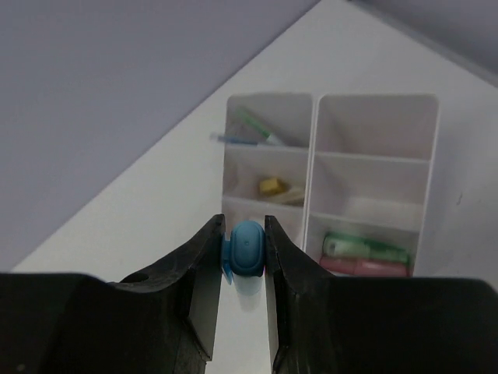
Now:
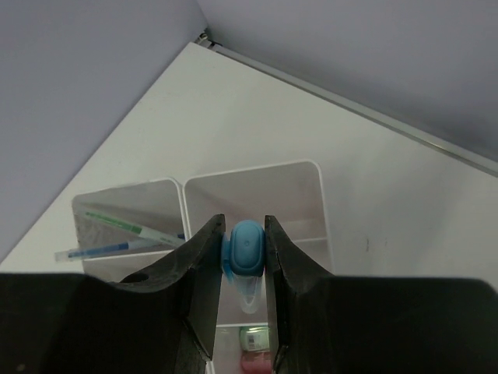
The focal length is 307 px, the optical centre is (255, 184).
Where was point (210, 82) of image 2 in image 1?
[342, 32]
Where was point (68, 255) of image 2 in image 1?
[218, 137]
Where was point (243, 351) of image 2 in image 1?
[324, 254]
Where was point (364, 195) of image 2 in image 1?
[470, 155]
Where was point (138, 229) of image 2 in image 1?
[267, 134]
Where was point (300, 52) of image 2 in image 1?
[442, 11]
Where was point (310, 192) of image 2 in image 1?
[421, 129]
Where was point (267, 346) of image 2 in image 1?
[344, 255]
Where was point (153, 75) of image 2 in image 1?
[291, 19]
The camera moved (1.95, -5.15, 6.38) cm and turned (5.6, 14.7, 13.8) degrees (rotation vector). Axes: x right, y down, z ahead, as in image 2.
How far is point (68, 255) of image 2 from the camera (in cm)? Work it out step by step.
Match in image 1: (218, 137)
Lens distortion: small
Without the rotation = (218, 137) rotated by (-5.6, -14.7, -13.8) degrees = (128, 186)
Shift in y = 186 - 255 = -69 px
Pixels from centre = 186 - 184 = 2 px
Depth = (focal length * move down - pixels from centre * move ahead) / shift = (307 * (-5.15) - 2 * 6.38) / (-69) = (-1581.05 - 12.76) / (-69) = -1593.81 / (-69) = 23.1 cm
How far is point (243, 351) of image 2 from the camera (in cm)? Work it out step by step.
Match in image 1: (324, 254)
Lens distortion: small
Without the rotation = (324, 254) rotated by (-5.6, -14.7, -13.8) degrees = (264, 274)
Shift in y = 274 - 351 = -77 px
Pixels from centre = 274 - 184 = 90 px
Depth = (focal length * move down - pixels from centre * move ahead) / shift = (307 * (-5.15) - 90 * 6.38) / (-77) = (-1581.05 - 574.2) / (-77) = -2155.25 / (-77) = 28.0 cm
